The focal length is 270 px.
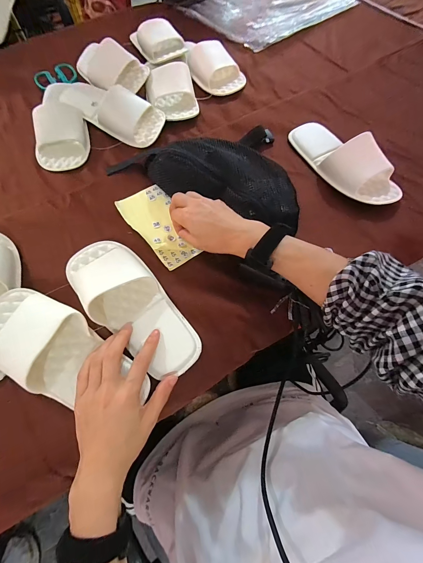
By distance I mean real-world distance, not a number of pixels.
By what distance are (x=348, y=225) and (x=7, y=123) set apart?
71.3cm

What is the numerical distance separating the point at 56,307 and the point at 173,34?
67.4 cm

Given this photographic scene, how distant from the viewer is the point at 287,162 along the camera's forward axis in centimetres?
51.2

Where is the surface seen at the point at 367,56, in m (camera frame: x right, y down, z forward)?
(0.390, -0.564, 0.666)

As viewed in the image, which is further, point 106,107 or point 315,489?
point 106,107

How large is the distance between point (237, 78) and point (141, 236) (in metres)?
0.458

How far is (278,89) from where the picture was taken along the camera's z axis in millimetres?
611

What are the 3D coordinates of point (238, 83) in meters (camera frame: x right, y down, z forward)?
(0.060, -0.441, 0.592)

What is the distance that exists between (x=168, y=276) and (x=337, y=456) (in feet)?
1.094

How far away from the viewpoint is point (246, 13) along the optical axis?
0.705 m

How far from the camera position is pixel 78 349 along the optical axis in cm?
34.9

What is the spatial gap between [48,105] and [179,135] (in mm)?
251

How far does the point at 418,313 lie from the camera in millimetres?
241

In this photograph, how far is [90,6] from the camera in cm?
109.8

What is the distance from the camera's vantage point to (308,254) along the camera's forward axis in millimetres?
316

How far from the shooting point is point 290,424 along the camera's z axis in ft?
1.302

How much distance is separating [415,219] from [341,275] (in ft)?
0.973

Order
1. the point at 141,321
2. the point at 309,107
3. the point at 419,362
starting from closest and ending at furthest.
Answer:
the point at 419,362, the point at 141,321, the point at 309,107

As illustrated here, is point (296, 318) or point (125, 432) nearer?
point (125, 432)

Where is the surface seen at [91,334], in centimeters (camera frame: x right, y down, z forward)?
(-16.1, 7.1, 35.7)

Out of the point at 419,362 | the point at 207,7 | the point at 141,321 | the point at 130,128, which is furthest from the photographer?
the point at 207,7

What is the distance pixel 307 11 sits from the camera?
0.714 metres
